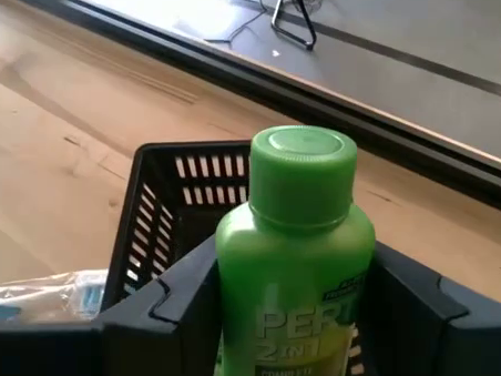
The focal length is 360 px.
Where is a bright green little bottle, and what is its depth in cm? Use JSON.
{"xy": [297, 244], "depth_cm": 7.5}
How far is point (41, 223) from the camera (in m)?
0.235
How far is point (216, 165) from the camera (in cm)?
21.0
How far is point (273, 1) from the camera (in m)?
1.917
